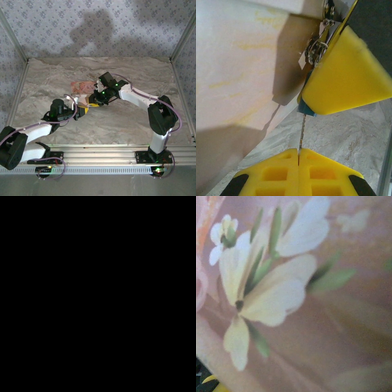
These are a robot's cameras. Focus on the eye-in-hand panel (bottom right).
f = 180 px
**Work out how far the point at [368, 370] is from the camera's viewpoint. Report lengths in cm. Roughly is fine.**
5

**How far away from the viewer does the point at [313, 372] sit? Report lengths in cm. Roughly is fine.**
6

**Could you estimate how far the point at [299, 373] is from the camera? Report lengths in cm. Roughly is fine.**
6

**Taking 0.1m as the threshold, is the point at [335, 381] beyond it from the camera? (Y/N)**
N

